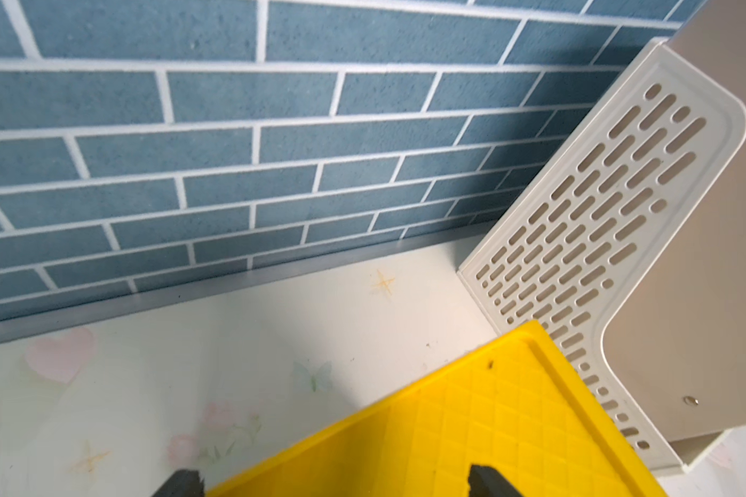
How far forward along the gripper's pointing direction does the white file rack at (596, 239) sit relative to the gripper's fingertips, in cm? 23
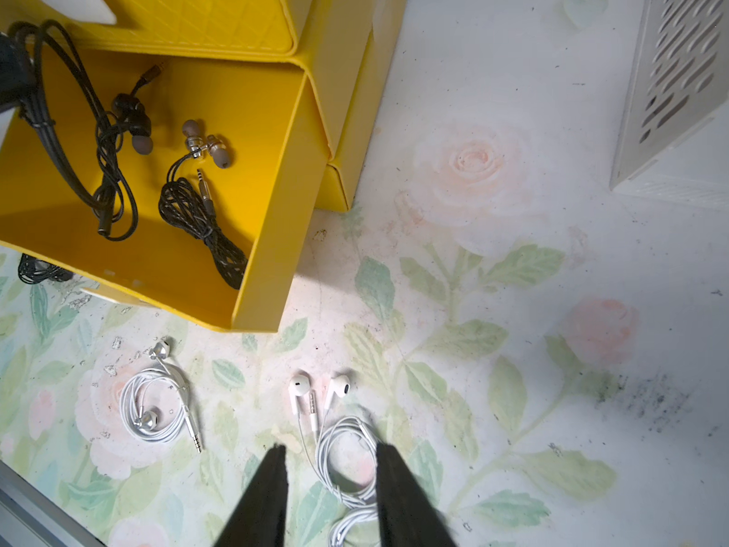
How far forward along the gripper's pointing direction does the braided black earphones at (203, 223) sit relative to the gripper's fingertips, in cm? 13
